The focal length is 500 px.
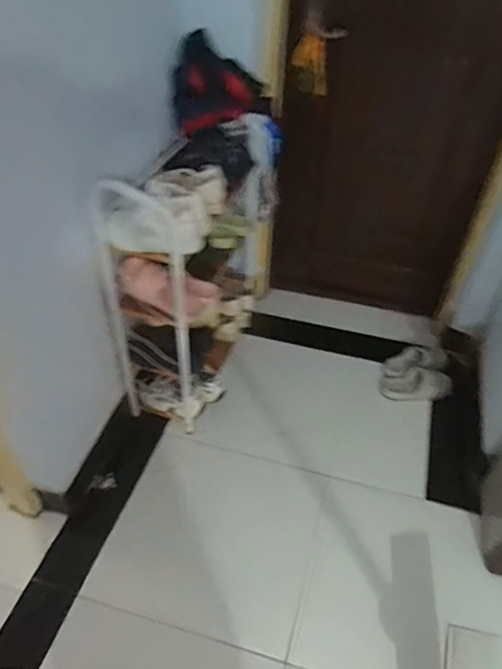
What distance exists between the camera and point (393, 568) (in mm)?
1471

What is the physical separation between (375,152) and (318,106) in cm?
30.2

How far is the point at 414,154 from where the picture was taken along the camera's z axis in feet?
6.878

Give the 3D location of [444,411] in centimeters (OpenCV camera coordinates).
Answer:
(71.0, 28.7, 180.7)

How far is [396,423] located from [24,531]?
4.132 feet

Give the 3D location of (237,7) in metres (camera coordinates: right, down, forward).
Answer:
(-0.041, -0.961, 1.605)

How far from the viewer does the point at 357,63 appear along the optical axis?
190.9 cm

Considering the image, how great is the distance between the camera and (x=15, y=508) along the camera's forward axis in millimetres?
1499

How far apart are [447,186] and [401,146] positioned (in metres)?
0.247

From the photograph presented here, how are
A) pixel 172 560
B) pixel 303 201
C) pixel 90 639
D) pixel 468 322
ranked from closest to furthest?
pixel 90 639, pixel 172 560, pixel 468 322, pixel 303 201

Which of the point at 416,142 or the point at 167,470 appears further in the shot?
the point at 416,142

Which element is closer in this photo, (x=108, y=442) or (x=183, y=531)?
(x=183, y=531)

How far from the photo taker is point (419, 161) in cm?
210.6

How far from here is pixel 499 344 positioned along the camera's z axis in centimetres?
185.6

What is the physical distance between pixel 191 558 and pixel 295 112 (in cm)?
163.6

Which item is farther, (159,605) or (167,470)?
(167,470)

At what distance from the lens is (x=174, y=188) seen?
142.5 centimetres

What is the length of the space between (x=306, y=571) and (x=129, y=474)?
636 millimetres

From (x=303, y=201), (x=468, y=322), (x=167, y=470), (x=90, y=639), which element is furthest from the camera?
(x=303, y=201)

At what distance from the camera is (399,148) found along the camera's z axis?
2.099 metres

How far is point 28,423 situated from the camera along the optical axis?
158.9cm

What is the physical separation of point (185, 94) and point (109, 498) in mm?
1252

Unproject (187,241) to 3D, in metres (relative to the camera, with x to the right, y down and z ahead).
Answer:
(-0.158, -0.226, 1.280)
